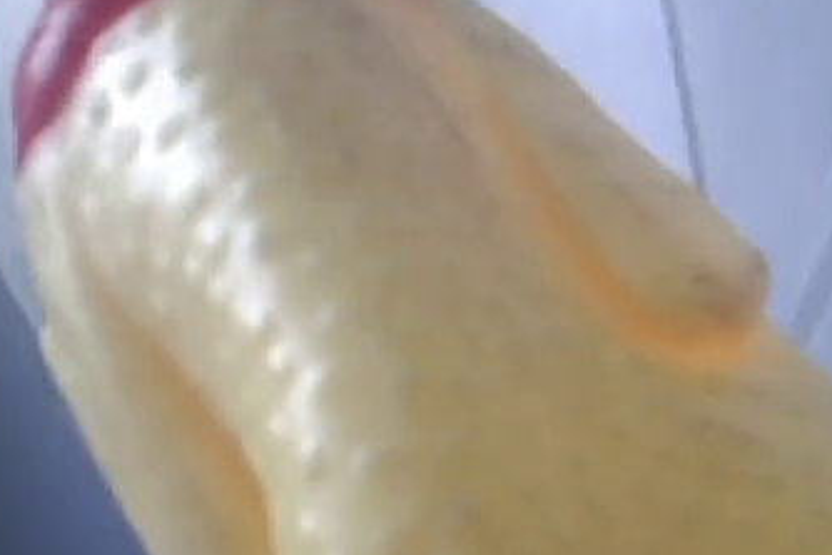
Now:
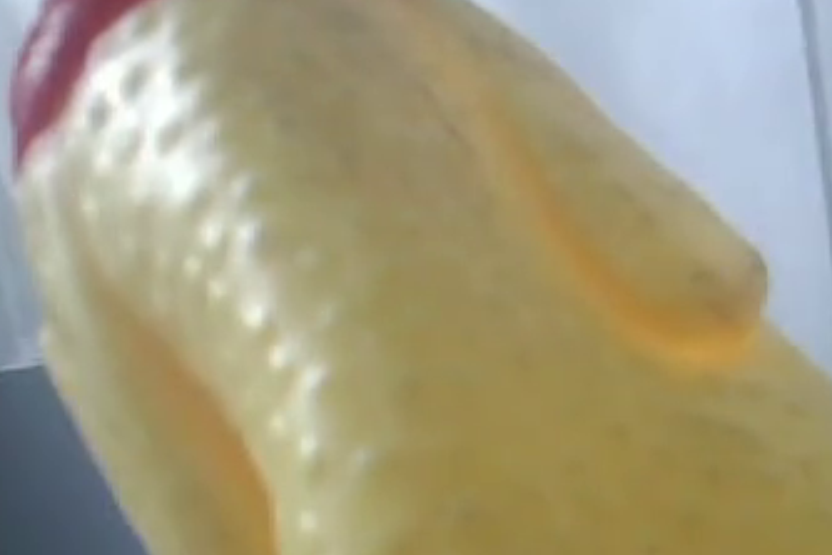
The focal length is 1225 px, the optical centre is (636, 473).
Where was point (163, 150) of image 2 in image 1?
moved
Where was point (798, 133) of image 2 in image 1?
[656, 83]
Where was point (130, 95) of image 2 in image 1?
moved
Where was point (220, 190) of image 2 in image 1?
moved
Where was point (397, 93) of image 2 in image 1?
moved
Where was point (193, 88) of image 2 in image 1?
moved
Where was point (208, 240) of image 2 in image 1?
moved
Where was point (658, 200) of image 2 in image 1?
moved
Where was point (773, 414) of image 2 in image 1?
moved
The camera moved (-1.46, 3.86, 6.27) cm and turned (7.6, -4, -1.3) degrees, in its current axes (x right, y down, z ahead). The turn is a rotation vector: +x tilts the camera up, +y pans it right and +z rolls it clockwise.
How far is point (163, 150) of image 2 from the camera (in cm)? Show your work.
In image 1: it moved, so can't triangulate
Depth: about 10.1 cm
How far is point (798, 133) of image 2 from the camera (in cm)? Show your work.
In image 1: (656, 83)
Lens distortion: small
Without the rotation = (656, 83) rotated by (-7.6, 4, 1.3) degrees = (747, 256)
Disparity in y = 256 - 133 = 123 px
Pixels from centre = 256 - 473 = -217 px
Depth = (focal length * move down - pixels from centre * move ahead) / disparity = (1225 * 3.86 - (-217) * 6.27) / 123 = (4728.5 - (-1360.59)) / 123 = 6089.09 / 123 = 49.5 cm
